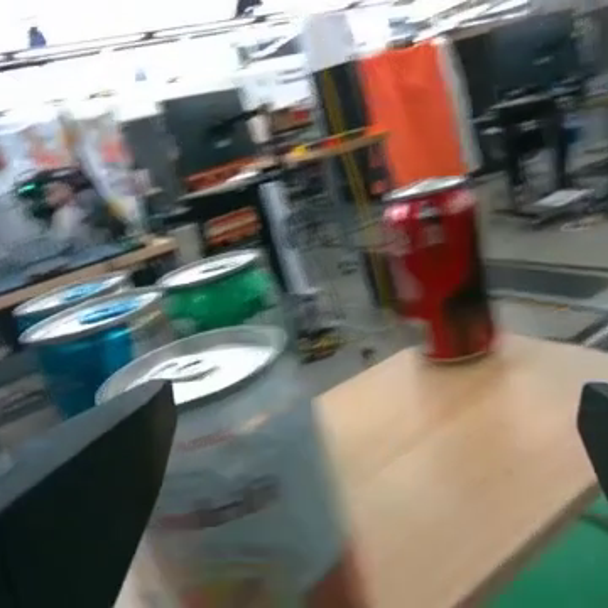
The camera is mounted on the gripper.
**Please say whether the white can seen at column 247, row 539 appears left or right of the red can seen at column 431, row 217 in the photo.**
left

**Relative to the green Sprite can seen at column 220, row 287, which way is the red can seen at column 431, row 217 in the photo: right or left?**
right

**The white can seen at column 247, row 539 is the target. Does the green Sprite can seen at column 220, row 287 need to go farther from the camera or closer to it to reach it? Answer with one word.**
closer

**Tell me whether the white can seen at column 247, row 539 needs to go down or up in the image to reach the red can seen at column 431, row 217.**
up

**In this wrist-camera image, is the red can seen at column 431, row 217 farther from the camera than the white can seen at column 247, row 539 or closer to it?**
farther

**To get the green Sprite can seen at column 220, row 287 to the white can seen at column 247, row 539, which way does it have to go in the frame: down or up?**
down

